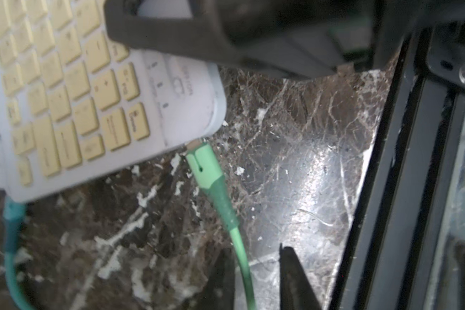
Q1. What's the left-right separation from the fingertips to the green plug at column 200, row 156, in cm?
A1. left by 2.1 cm

Q2. How far does the arm still need to advance before the fingertips are even with the green plug at column 200, row 156, in cm?
A2. ~1.4 cm

Q3. To line the tool tip up with the green plug at column 200, row 156, do you move up or down in the image?
A3. up

